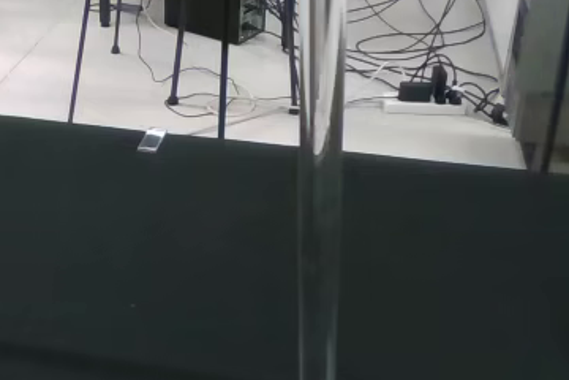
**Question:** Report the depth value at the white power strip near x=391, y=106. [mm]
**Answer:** 2683 mm

